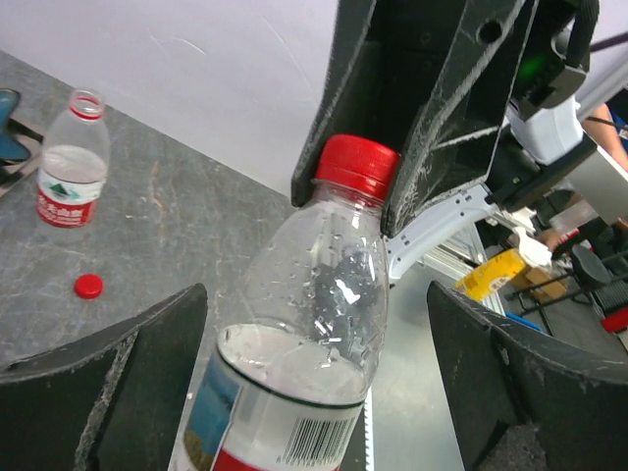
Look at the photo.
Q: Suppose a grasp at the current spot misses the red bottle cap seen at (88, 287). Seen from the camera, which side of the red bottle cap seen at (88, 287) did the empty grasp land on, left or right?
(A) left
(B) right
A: B
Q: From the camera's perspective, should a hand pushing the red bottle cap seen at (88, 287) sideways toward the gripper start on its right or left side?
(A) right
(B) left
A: B
